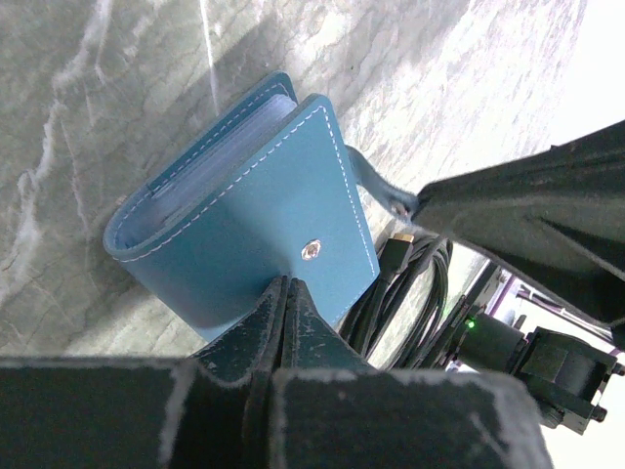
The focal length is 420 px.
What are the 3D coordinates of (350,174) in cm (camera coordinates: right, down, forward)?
(1.3, -2.0, 14.4)

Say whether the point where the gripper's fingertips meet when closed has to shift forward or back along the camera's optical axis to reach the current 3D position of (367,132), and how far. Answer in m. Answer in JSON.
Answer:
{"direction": "forward", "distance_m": 0.047}

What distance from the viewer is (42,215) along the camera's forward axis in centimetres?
10.1

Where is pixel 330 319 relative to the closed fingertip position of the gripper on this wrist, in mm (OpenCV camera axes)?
(16, 19, 37)

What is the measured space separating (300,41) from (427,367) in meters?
0.375

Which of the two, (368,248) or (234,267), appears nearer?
(234,267)

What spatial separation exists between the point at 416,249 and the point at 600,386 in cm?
26.0

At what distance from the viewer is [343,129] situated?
0.591ft

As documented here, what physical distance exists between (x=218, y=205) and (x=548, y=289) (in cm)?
11.9

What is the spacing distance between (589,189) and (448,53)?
13.2cm

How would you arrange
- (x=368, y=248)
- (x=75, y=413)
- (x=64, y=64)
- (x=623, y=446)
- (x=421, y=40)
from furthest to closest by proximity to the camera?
(x=623, y=446) > (x=421, y=40) > (x=368, y=248) > (x=64, y=64) > (x=75, y=413)

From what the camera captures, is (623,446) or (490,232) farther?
(623,446)

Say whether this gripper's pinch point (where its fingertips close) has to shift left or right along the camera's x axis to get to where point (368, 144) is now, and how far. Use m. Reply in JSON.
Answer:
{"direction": "right", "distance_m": 0.034}

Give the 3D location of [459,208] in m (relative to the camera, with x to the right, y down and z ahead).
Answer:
(0.049, -0.009, 0.140)

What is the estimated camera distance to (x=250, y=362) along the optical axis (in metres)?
0.077

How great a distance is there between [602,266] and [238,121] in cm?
12.5

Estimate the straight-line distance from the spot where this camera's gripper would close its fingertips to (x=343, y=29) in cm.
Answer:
9.7

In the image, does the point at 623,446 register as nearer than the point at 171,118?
No

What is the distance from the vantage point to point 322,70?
6.17 inches

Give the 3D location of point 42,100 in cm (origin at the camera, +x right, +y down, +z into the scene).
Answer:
(-6.0, -3.0, 9.2)

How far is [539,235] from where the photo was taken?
142mm

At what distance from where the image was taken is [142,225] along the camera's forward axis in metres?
0.115

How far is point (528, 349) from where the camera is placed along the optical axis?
0.429 metres

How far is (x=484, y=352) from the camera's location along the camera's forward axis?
44.6 centimetres

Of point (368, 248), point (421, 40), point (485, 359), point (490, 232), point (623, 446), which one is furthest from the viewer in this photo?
point (485, 359)

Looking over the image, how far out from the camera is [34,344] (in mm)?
113
